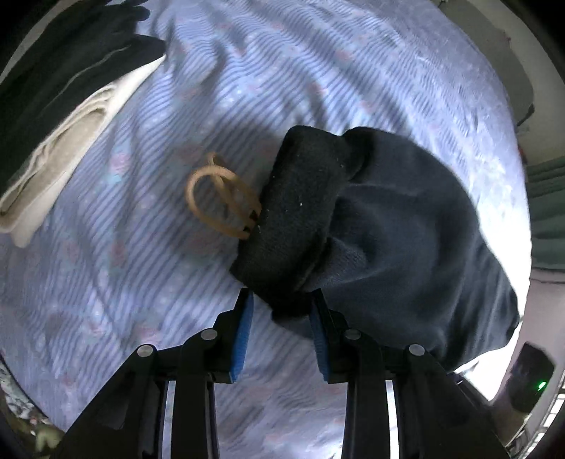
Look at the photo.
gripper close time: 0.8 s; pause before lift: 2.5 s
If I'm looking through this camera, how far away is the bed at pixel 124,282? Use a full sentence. The camera sees the bed at pixel 124,282 at a depth of 4.9 inches.
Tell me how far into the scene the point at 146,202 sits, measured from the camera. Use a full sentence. From the lens, the point at 146,202 is about 5.2 inches away.
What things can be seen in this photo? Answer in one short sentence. There is a dark folded garment with a tan cord loop beside it, more black and cream cloth at the upper left, a striped sheet, and black gripper parts.
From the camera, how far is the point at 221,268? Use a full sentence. From where the picture was taken, the point at 221,268 is about 5.6 inches away.
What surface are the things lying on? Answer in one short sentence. They are lying on a pale blue and white striped sheet with faint pinkish spots, which looks like bedding.
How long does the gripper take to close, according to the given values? 0.8 s
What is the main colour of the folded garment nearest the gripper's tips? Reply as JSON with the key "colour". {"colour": "black"}
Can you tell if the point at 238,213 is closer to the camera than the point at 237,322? no
